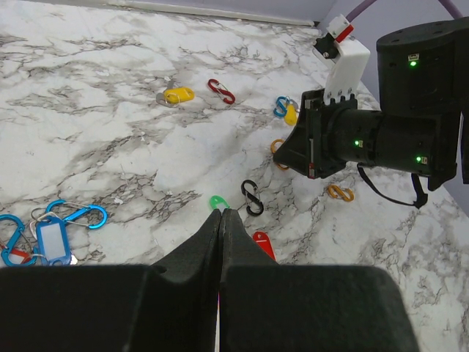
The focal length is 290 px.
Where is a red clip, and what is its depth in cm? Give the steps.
Pixel: (214, 84)
Endpoints: (209, 79), (233, 102)
Size in the image = sqrt((233 - 209)^2 + (102 - 79)^2) = 33 px
True size: about 5.1 cm
Distance = focal length * true size / size in the image = 290 * 5.1 / 33 = 44.8 cm
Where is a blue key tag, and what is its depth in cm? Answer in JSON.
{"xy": [53, 241], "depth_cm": 24.4}
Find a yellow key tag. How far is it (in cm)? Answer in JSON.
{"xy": [176, 95], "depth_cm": 39.2}
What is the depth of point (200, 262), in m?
0.08
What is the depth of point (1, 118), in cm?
28.2
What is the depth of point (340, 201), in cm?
44.8
